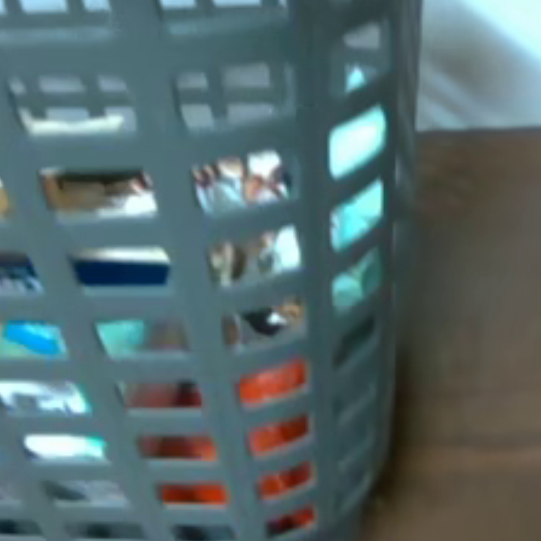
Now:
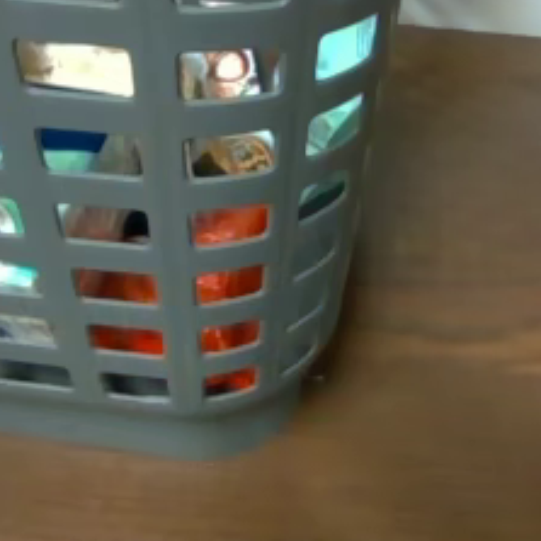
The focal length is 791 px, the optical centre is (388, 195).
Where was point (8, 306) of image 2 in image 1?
[82, 474]
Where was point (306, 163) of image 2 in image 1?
[335, 319]
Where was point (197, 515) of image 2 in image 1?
out of view
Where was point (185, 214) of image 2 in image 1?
[231, 379]
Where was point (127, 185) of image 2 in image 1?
[176, 360]
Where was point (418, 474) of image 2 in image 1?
out of view
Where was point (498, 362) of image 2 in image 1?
out of view
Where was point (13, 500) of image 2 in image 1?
out of view
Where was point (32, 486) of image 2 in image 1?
out of view
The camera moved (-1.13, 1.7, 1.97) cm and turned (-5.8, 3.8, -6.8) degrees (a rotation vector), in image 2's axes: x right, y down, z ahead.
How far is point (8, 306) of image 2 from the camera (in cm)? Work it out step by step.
Match in image 1: (82, 474)
Lens distortion: small
With the camera's turn undone = (82, 474) rotated by (5.8, -3.8, 6.8) degrees = (3, 353)
Disparity in y = 353 − 306 = 47 px
Pixels from centre = 353 − 195 = 158 px
Depth = (focal length × move down − pixels from centre × move ahead) / disparity = (791 × 1.7 − 158 × 1.97) / 47 = (1344.7 − 311.26) / 47 = 1033.44 / 47 = 22.0 cm
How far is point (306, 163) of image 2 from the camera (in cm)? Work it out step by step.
Match in image 1: (335, 319)
Lens distortion: small
With the camera's turn undone = (335, 319) rotated by (5.8, -3.8, 6.8) degrees = (273, 229)
Disparity in y = 229 − 163 = 66 px
Pixels from centre = 229 − 195 = 34 px
Depth = (focal length × move down − pixels from centre × move ahead) / disparity = (791 × 1.7 − 34 × 1.97) / 66 = (1344.7 − 66.98) / 66 = 1277.72 / 66 = 19.4 cm
